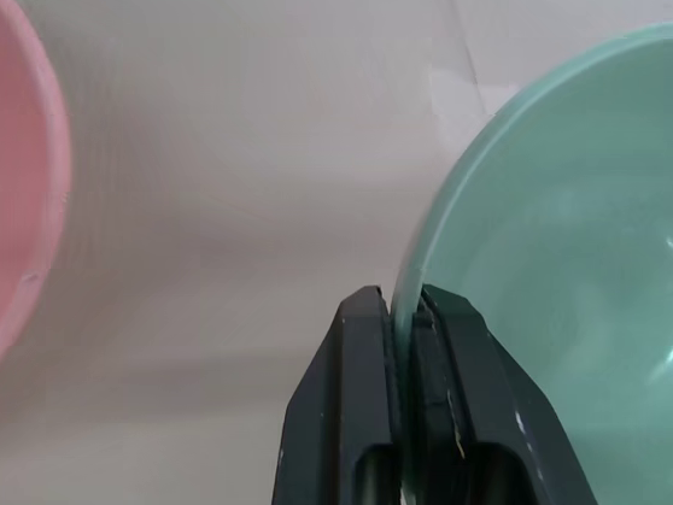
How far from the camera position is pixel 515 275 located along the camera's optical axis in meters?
0.119

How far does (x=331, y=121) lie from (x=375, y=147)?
0.023 meters

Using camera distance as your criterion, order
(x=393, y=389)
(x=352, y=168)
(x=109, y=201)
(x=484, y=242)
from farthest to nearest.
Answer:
(x=352, y=168) > (x=109, y=201) > (x=484, y=242) > (x=393, y=389)

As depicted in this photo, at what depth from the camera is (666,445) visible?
130 millimetres

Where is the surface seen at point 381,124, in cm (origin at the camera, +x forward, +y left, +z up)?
(21.7, -2.1, 5.8)

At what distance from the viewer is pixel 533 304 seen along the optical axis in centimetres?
12.0

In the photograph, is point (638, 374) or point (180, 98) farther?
point (180, 98)

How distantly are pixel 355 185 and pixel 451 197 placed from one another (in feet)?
0.404

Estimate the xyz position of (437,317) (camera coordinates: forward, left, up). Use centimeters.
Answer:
(7.6, -1.6, -1.0)

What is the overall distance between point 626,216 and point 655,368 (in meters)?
0.044

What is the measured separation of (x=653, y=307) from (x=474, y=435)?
0.097m

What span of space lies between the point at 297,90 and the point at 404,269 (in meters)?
0.144

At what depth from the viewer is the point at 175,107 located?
0.176m

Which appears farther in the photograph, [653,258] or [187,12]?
[187,12]

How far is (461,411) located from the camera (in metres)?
0.062

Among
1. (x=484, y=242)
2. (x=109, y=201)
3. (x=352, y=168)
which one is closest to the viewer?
(x=484, y=242)

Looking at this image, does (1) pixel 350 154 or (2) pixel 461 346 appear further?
(1) pixel 350 154

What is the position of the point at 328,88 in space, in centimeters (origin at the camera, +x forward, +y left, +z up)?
(20.9, 0.3, 7.2)

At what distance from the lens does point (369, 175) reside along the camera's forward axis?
0.205 metres

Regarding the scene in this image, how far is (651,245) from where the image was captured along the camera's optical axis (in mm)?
123

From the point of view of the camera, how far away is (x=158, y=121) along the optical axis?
171 mm

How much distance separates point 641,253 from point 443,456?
94 mm

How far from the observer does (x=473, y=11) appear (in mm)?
269
